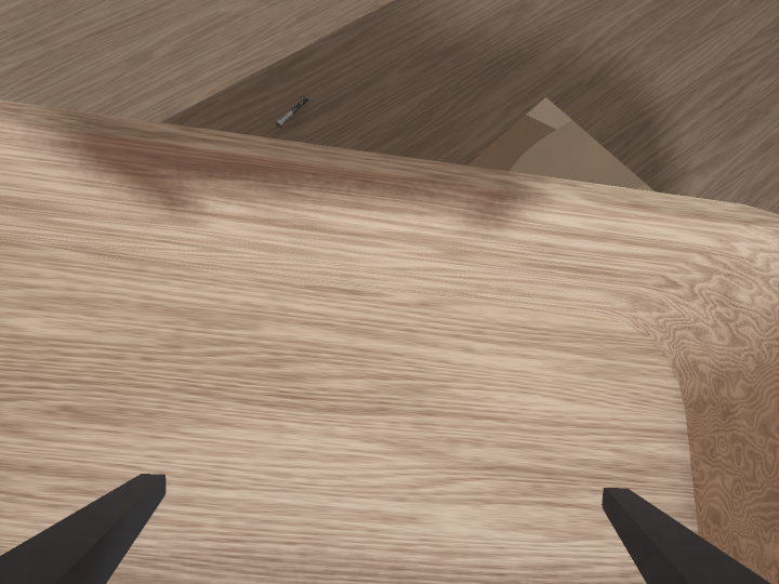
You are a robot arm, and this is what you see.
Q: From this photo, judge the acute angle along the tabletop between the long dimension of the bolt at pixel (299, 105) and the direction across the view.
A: Approximately 53°
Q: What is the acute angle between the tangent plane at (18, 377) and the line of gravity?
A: Approximately 90°
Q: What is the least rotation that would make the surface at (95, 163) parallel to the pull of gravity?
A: Approximately 0°
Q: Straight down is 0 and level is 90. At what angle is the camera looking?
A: Approximately 21°
